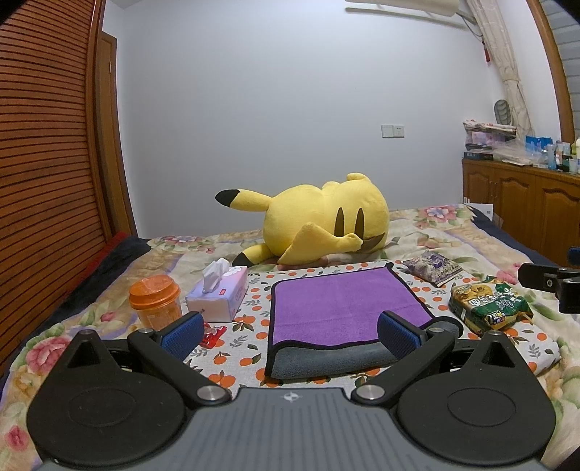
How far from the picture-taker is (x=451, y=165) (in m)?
1.738

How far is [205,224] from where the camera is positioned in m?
1.887

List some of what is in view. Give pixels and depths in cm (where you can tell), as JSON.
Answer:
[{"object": "bed", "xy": [453, 232], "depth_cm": 89.3}, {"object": "tissue box", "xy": [221, 297], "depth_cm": 48.8}, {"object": "yellow plush", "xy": [326, 228]}, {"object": "green snack packet", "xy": [489, 306], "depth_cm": 36.6}, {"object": "orange-dotted cloth", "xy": [254, 326], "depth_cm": 48.5}, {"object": "towel", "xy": [344, 308], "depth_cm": 50.5}]

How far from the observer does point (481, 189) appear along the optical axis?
61.01 inches

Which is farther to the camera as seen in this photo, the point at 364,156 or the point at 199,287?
the point at 364,156

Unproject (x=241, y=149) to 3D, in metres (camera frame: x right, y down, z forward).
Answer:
(-0.345, -0.687, 1.719)

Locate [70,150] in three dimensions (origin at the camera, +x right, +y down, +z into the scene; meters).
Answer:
(-0.748, -0.341, 0.628)

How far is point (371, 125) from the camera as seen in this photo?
1.670 metres

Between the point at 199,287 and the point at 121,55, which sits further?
the point at 121,55

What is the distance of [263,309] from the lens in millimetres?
542

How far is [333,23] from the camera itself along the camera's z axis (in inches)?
55.23

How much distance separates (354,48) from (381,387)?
6.823ft

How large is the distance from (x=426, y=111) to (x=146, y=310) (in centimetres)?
207.0

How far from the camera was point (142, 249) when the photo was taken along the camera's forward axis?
2.965 ft

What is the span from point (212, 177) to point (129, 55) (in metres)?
1.319

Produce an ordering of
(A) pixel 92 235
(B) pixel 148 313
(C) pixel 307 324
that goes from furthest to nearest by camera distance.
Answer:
1. (A) pixel 92 235
2. (C) pixel 307 324
3. (B) pixel 148 313

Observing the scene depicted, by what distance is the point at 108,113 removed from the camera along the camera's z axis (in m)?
1.432

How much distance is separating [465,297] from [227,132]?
1718mm
